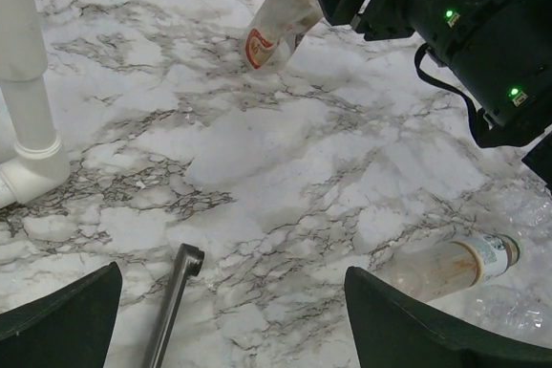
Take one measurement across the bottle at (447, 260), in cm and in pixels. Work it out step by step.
Physical size ≈ 5.3 cm
Opposite edges: (443, 243), (455, 291)
Size in pixels = √((455 - 443)² + (291 - 243)²) = 49 px
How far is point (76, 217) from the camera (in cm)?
31.9
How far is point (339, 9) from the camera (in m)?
0.253
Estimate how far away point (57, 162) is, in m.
0.286
